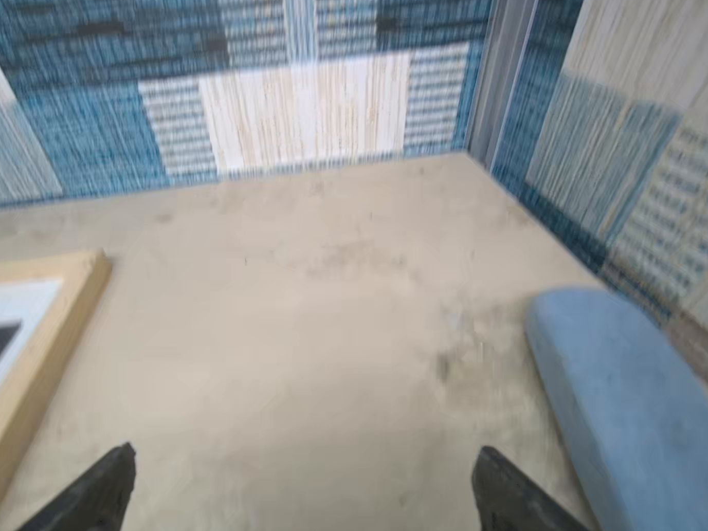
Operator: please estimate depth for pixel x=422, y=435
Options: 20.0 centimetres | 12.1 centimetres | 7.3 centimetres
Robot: 20.0 centimetres
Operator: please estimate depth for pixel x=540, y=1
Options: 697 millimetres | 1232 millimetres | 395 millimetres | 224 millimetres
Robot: 395 millimetres
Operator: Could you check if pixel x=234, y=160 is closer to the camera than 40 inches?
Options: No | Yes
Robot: Yes
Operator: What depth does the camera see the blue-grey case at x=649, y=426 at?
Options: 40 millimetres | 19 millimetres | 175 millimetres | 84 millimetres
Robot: 175 millimetres
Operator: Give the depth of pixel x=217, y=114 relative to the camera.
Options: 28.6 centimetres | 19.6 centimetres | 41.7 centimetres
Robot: 41.7 centimetres
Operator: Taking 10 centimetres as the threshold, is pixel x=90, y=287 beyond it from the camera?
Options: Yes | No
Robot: Yes
